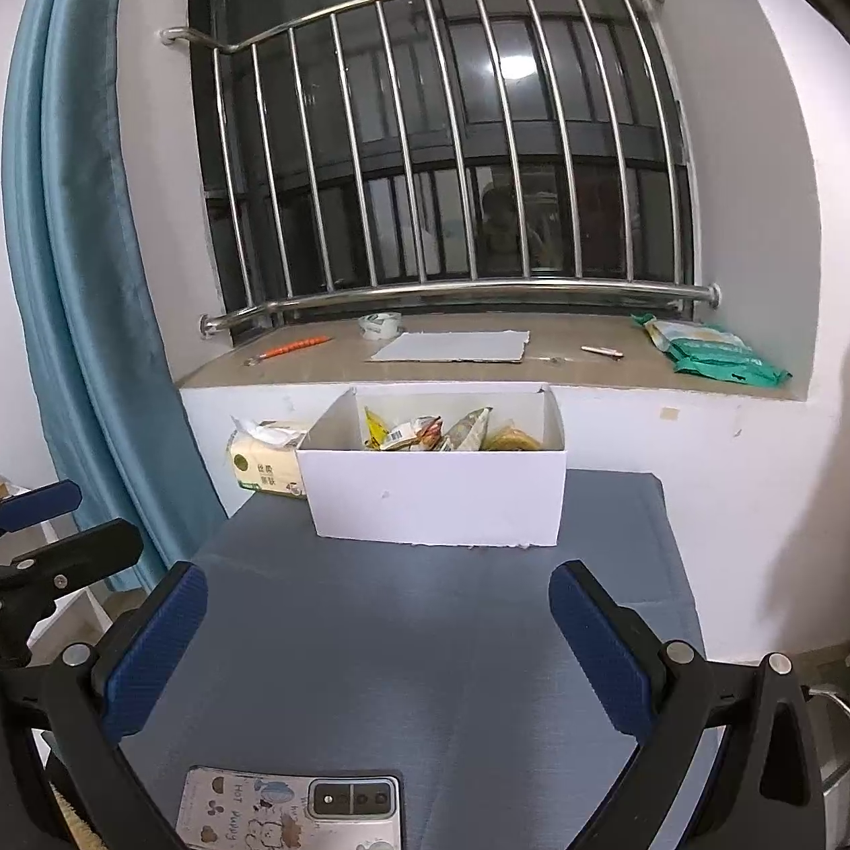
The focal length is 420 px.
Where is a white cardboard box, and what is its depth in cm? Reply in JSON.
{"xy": [436, 501], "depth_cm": 42.5}
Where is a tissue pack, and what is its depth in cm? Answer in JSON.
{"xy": [268, 460], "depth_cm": 56.2}
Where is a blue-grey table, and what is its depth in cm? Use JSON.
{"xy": [416, 655], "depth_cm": 32.6}
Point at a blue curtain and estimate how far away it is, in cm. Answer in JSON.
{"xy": [73, 285], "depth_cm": 52.7}
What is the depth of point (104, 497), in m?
0.71
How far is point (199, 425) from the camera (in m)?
0.81
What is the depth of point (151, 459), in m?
0.71
